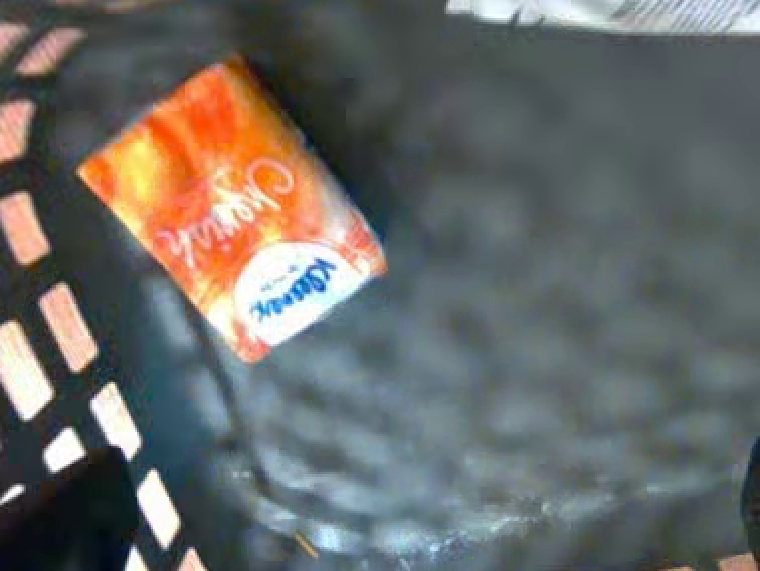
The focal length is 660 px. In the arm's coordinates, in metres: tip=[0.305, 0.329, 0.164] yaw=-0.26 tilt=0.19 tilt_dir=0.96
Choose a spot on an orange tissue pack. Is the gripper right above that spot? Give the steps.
Orange tissue pack: pixel (232, 210)
Going straight down, the gripper lands at: (418, 249)
Gap right in the image ~ -0.051 m
Gap up in the image ~ 0.020 m
Image right, in the arm's axes = (cos(yaw), sin(yaw)) = (cos(-0.26), sin(-0.26)) = (0.966, -0.257)
Image up, in the arm's axes = (-sin(yaw), cos(yaw)) = (0.257, 0.966)
Move = gap right * image right + gap up * image up = -0.051 * (0.966, -0.257) + 0.020 * (0.257, 0.966) = (-0.044, 0.032) m
New position = tip + move = (0.305, 0.329) + (-0.044, 0.032) = (0.261, 0.361) m
Distance to move = sqrt((-0.044)**2 + 0.032**2) = 0.054 m
Lined up (within 0.02 m)? 0.054 >= 0.02, so no
